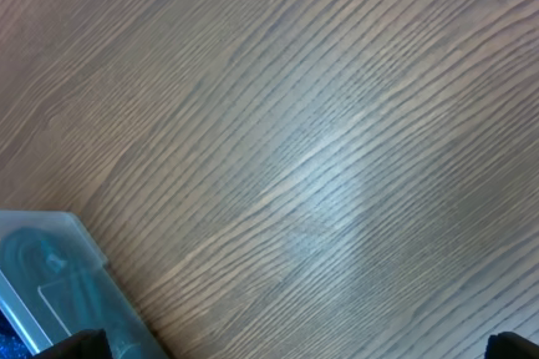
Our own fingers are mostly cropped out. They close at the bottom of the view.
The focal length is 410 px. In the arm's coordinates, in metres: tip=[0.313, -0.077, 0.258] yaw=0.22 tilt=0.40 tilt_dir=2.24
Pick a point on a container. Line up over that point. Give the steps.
Container: at (30, 251)
Going straight down, the gripper lands at: (352, 222)
Error right in the image ≈ -0.267 m
Error up in the image ≈ -0.024 m
Image right, in the arm's axes = (cos(yaw), sin(yaw)) = (cos(0.22), sin(0.22)) = (0.976, 0.218)
Image up, in the arm's axes = (-sin(yaw), cos(yaw)) = (-0.218, 0.976)
Move = error right * image right + error up * image up = -0.267 * (0.976, 0.218) + (-0.024) * (-0.218, 0.976) = (-0.255, -0.082) m
Goal = tip + move = (0.313, -0.077) + (-0.255, -0.082) = (0.058, -0.159) m
Length of the move = sqrt((-0.255)^2 + (-0.082)^2) = 0.268 m
Already lined up (within 0.02 m)? 0.268 >= 0.02, so no
